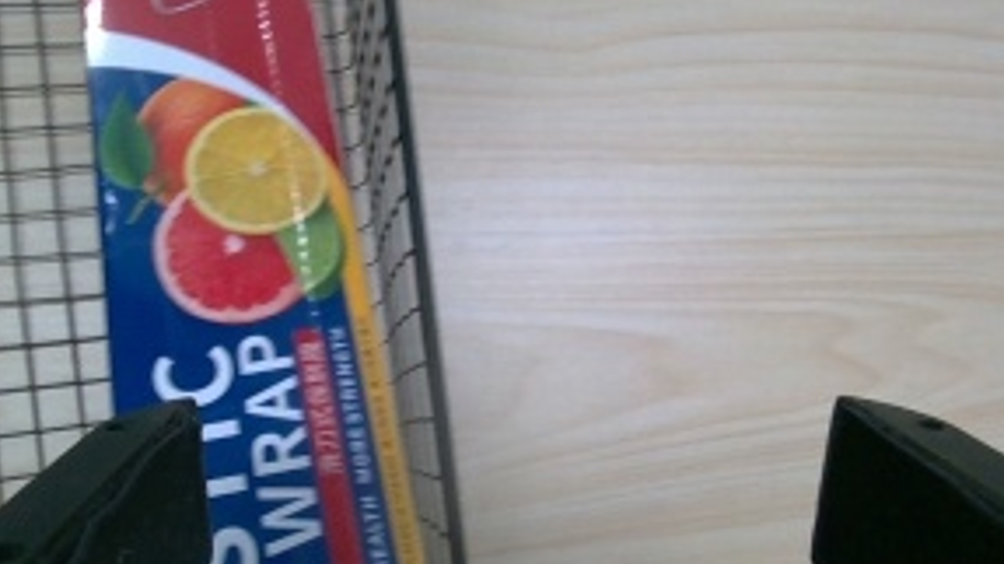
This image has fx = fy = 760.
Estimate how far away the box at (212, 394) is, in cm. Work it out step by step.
Actual size ≈ 5.0 cm
Edges: (113, 402), (388, 380)
Size in the image = √((388 − 113)² + (402 − 380)²) = 276 px
Distance = focal length × actual size / size in the image = 760 × 5.0 / 276 = 13.8 cm
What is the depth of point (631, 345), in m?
0.26
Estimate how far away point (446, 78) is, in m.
0.26
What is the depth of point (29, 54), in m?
0.23
